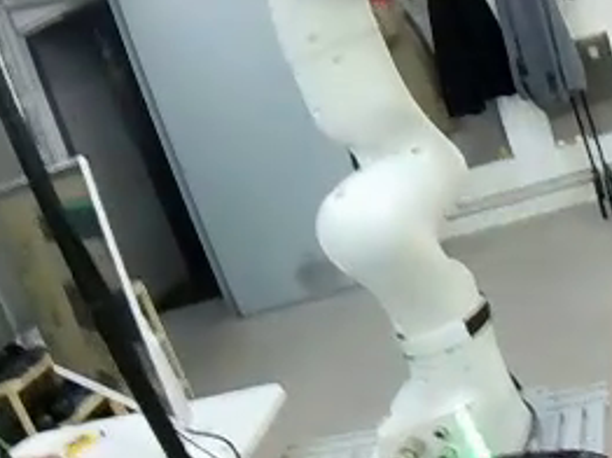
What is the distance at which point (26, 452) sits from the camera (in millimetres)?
1452

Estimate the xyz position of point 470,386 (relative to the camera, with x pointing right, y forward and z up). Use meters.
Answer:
(0.183, 0.935, -0.178)

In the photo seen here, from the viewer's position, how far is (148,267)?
490.5cm

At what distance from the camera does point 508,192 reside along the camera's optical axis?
4.033 meters

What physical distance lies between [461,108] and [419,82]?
0.754 ft

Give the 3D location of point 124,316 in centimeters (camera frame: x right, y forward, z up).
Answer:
(-13.5, 62.1, -6.4)

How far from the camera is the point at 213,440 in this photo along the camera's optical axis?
1203 mm

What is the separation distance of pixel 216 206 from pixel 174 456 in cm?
361.3

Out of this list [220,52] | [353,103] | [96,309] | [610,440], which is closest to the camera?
[96,309]

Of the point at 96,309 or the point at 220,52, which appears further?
the point at 220,52

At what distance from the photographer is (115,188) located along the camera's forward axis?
4.736 meters

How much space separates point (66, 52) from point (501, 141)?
238.9cm

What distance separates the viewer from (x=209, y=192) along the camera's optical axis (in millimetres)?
4225

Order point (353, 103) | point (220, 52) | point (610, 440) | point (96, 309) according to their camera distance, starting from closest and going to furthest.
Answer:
point (96, 309) < point (610, 440) < point (353, 103) < point (220, 52)

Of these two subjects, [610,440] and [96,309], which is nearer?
[96,309]

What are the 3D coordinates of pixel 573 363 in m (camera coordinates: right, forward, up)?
(0.828, 2.541, -0.420)

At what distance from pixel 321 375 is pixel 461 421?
8.111 ft

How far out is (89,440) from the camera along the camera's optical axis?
137.6 centimetres

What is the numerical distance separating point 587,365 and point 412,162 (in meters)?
1.803

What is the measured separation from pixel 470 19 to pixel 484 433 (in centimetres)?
301.7

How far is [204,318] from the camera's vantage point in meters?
4.777

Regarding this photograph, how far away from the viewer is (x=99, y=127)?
4694mm

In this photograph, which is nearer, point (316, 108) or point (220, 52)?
point (316, 108)
